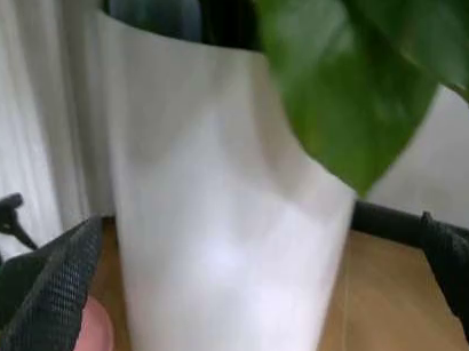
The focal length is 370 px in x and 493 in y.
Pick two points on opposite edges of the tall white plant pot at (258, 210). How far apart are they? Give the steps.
Physical size ~ 31.7 cm
Edges: (117, 223), (353, 202)
Apparent size = sqrt((353 - 117)**2 + (223 - 202)**2) = 237 px
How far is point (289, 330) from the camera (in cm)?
49.1
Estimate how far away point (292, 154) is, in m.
0.365
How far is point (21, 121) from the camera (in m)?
0.533
